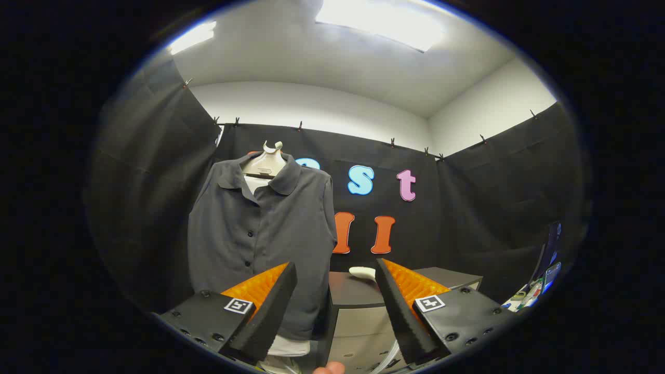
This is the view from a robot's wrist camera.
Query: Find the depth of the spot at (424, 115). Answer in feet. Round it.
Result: 8 feet.
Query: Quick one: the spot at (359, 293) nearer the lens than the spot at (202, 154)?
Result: Yes.
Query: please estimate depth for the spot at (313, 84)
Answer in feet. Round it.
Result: 7 feet.
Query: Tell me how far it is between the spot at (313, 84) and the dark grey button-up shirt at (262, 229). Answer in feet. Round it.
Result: 9 feet.
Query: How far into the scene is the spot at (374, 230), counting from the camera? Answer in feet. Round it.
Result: 4 feet.
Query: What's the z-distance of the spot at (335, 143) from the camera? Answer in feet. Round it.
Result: 5 feet.
